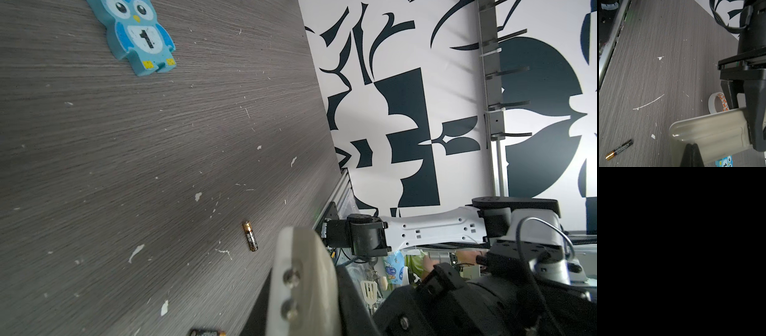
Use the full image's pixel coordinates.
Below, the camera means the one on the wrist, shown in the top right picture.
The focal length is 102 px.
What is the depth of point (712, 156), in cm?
10.4
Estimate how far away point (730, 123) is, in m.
0.109
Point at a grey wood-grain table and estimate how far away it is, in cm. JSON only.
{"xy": [650, 77], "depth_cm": 26.1}
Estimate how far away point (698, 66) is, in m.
0.374
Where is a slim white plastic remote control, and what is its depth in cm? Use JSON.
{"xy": [710, 133], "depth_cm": 10.2}
